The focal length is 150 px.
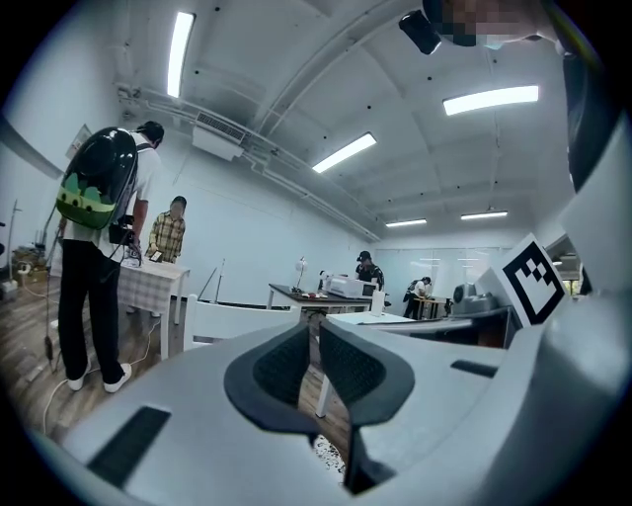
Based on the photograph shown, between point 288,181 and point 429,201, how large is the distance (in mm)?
4089

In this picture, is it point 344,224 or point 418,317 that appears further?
point 344,224

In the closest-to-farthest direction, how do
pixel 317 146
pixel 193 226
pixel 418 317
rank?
pixel 193 226 → pixel 317 146 → pixel 418 317

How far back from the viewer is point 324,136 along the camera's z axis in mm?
2620

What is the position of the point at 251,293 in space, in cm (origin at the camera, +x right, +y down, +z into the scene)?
(-138.6, 95.5, 302.7)

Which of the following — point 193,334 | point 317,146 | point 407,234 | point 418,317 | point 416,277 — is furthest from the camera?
point 407,234

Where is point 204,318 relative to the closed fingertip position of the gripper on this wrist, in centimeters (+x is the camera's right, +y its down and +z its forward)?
(-32.7, 14.8, 24.0)

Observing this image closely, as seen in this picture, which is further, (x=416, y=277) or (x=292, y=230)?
(x=416, y=277)

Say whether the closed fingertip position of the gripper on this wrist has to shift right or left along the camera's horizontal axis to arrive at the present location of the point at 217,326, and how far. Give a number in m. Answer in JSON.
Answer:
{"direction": "left", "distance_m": 0.297}

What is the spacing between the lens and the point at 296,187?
305.2 centimetres

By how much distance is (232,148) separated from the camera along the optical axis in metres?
2.164

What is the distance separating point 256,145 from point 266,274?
2.722 meters

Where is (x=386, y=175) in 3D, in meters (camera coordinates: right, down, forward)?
(1.881, -1.943, 3.450)

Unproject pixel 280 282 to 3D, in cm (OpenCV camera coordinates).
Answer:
(-81.7, 79.1, 347.6)

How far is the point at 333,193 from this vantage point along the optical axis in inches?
176.04

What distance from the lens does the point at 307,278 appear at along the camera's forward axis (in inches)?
156.81

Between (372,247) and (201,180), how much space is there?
590.0 centimetres

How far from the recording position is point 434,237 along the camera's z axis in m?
4.251

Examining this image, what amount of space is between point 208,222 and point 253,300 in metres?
1.871

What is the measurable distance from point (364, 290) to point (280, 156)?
3.050 m

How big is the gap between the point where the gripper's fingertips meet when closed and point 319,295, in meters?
1.494

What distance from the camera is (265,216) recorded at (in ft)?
10.605

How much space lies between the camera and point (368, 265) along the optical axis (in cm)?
235.1

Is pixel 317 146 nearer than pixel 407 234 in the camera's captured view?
Yes

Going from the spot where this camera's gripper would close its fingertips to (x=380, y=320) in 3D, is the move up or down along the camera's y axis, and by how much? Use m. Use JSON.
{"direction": "down", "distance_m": 0.413}

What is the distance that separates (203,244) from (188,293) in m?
0.966

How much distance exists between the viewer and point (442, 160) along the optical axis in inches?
95.19
